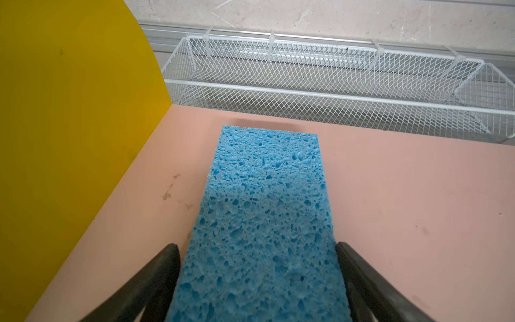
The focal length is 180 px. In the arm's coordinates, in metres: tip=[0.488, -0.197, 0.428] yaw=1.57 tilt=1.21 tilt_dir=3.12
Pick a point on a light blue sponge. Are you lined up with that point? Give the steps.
Light blue sponge: at (265, 195)
Where the gripper would land if lowered straight down: (255, 257)
Offset right in the image ~ 0.005 m
Offset up in the image ~ 0.028 m
Image right, in the arm's axes = (cos(yaw), sin(yaw)) = (cos(1.57), sin(1.57)) = (0.001, 1.000)
Image up, in the arm's axes = (-sin(yaw), cos(yaw)) = (-1.000, 0.001)
Move = offset right * image right + offset up * image up = 0.005 * (0.001, 1.000) + 0.028 * (-1.000, 0.001) = (-0.028, 0.005) m
Goal = tip + move = (0.488, -0.197) + (-0.028, 0.005) = (0.460, -0.192) m
Distance to move = sqrt((-0.028)**2 + 0.005**2) = 0.028 m
Lined up (within 0.02 m)? 0.028 >= 0.02, so no
